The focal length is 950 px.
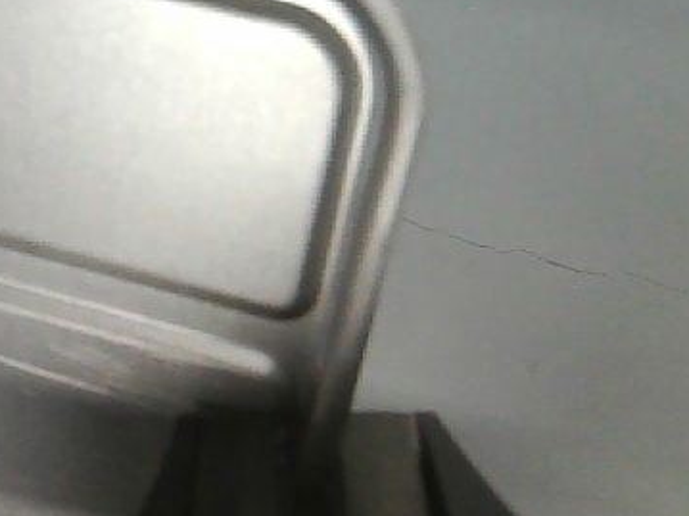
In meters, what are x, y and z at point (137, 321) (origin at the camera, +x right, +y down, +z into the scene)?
(-0.026, 0.008, 0.117)

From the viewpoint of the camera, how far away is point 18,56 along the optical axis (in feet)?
0.364

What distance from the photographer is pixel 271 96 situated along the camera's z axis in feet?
0.351

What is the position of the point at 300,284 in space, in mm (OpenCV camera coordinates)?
(-5, 3, 114)

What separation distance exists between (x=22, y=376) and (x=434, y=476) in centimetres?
5.6

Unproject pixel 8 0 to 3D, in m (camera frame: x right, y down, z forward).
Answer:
(-0.039, -0.030, 0.109)

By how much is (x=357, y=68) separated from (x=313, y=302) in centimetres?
2.8

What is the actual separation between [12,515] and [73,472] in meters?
0.014

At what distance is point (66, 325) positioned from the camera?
119 mm

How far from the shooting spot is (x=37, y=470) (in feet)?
0.423

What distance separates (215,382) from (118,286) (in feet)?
0.056

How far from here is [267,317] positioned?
114 millimetres

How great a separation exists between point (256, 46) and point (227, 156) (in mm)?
13

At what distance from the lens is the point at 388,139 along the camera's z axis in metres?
0.105

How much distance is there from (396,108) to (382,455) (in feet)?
0.124

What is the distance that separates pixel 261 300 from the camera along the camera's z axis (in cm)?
11.4

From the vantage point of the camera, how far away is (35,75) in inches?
4.39

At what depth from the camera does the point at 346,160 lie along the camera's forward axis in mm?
108
